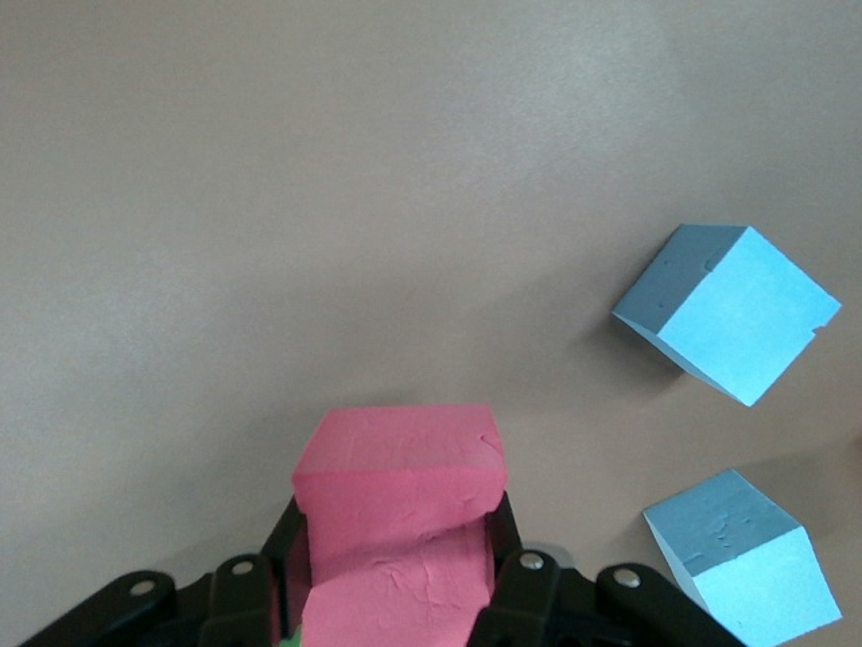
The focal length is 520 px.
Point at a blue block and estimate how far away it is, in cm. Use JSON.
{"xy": [722, 302], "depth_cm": 22.9}
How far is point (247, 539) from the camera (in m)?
0.310
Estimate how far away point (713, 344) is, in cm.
23.3
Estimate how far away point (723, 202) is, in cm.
27.8
